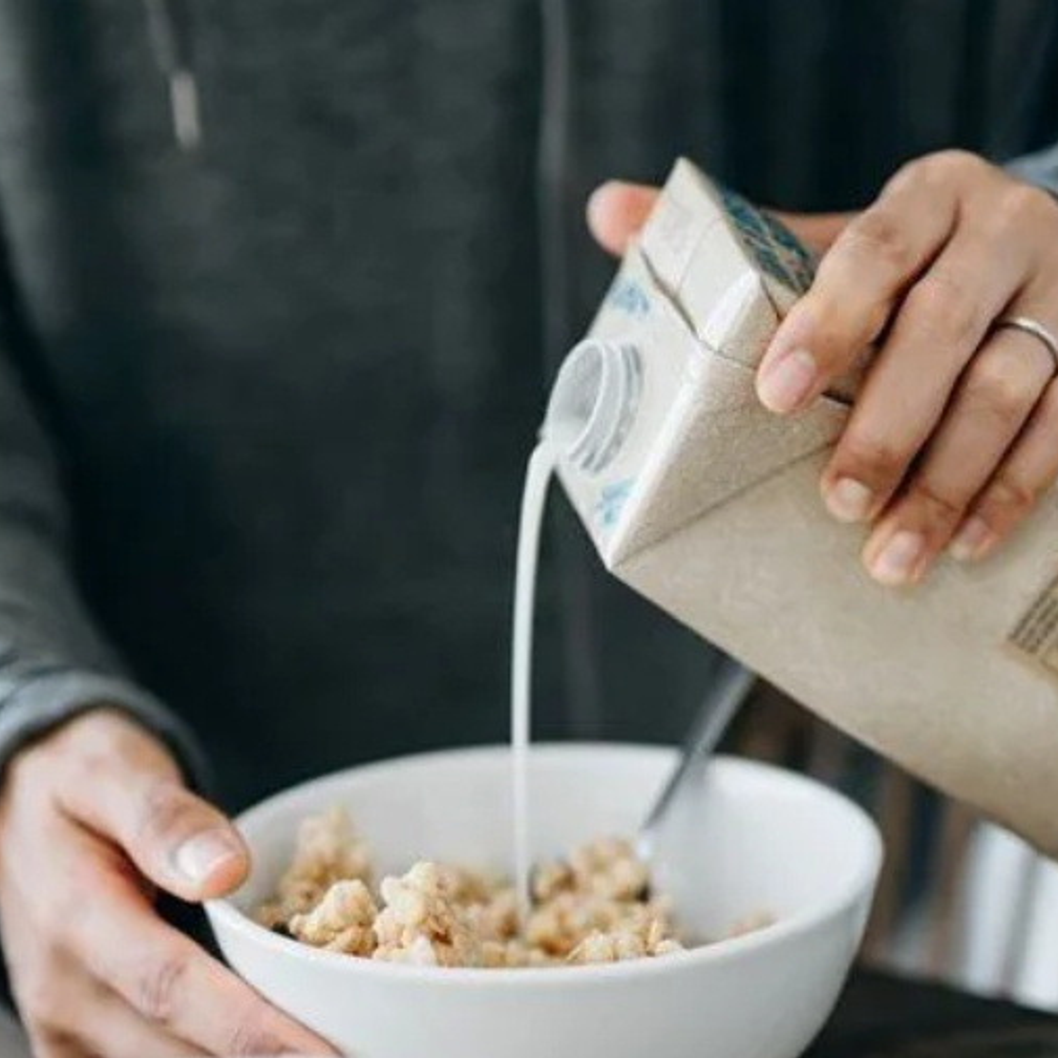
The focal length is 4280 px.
Input: What is the true 3D distance from the milk carton located at x=979, y=653 to the metal spoon located at x=697, y=748? (Unit: cm) Just the number.
Output: 10.6
Input: the depth at the white cereal bowl located at x=586, y=1014? (Unit: cm) Just the number.
Output: 94.8
